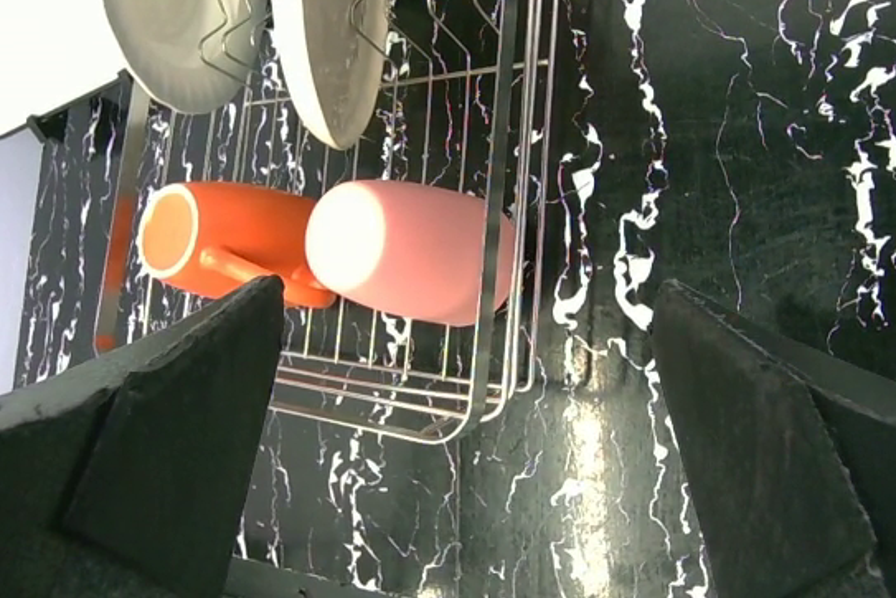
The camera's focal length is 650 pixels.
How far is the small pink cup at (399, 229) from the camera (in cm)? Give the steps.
True size ≈ 6.5 cm
Edges: (385, 311), (408, 181)
Size in the image = √((408 - 385)² + (311 - 181)²) = 132 px
Distance from the camera = focal length × true size / size in the image = 650 × 6.5 / 132 = 32.0 cm
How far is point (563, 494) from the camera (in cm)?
36.6
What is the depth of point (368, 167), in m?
0.484
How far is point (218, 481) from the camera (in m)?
0.112
